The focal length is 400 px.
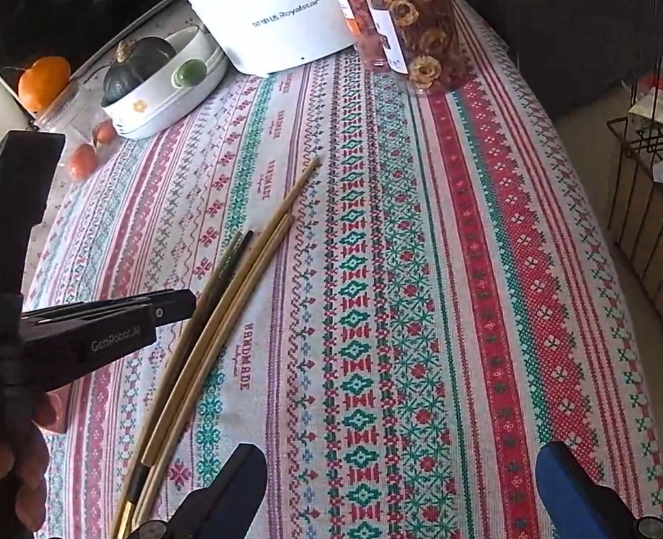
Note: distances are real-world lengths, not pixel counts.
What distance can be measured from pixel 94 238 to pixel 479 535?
0.436 m

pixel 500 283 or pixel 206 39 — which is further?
pixel 206 39

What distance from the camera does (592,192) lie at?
20.33 inches

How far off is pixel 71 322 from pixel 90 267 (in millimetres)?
252

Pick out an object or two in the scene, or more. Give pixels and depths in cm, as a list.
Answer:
- squash [131, 68]: 38.4 cm
- white cooker [271, 14]: 31.4 cm

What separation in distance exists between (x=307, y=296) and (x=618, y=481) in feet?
0.602

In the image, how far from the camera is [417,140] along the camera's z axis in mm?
263

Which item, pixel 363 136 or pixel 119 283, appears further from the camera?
pixel 119 283

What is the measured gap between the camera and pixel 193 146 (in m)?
0.385

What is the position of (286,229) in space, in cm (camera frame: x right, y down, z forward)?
(-3.0, -2.6, 26.1)

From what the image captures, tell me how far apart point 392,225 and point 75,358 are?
0.178m

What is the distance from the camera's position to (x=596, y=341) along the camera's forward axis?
147 millimetres

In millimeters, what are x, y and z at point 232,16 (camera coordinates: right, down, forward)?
(-104, -245, 323)

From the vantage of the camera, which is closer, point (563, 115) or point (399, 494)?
point (399, 494)

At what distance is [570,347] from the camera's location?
14.9 cm

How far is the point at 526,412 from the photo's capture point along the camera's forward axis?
143mm

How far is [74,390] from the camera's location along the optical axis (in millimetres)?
285

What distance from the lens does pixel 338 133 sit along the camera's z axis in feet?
0.983
